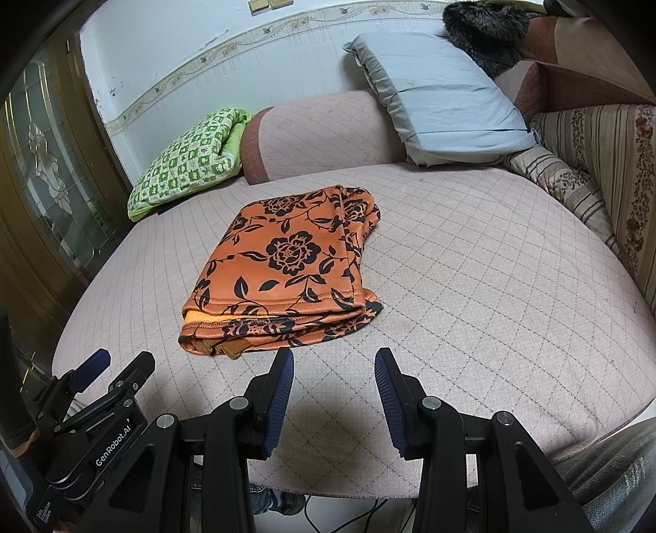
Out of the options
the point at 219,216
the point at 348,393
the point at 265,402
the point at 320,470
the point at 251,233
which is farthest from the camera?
the point at 219,216

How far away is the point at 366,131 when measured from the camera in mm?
599

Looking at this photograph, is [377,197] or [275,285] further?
[377,197]

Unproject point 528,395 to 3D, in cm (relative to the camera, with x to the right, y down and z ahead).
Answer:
(19.0, 10.3, 17.5)

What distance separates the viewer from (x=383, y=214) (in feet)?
1.44

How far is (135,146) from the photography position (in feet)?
2.94

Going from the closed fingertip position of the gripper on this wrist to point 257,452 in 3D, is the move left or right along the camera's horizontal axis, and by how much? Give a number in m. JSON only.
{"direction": "left", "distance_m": 0.024}

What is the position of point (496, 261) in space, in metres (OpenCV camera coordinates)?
(0.229, -0.038, 0.300)

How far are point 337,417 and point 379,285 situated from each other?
17.3cm

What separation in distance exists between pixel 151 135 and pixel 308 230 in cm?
122.7

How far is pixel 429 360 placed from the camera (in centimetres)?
23.3

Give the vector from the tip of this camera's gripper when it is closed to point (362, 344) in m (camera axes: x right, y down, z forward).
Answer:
(0.032, 0.022, 0.134)

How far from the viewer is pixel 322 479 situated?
0.18 metres

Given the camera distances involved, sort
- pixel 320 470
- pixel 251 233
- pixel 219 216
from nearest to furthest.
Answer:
pixel 320 470
pixel 251 233
pixel 219 216

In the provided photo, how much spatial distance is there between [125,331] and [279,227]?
35.0 centimetres

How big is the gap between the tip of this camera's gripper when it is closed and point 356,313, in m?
0.13

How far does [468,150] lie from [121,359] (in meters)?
0.81

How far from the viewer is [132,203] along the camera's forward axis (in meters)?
0.70

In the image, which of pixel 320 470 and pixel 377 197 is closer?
pixel 320 470

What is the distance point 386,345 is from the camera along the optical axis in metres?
0.26

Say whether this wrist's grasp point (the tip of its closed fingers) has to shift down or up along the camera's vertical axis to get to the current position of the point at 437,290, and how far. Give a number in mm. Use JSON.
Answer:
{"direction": "up", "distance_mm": 34}

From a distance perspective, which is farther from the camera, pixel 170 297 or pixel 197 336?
pixel 170 297

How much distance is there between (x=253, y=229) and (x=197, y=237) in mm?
264

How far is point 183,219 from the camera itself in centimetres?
64.0

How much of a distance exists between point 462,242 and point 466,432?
340 millimetres

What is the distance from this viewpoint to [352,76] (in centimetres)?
68.3

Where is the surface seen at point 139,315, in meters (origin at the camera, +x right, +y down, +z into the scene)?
(-0.360, 0.050, 0.375)
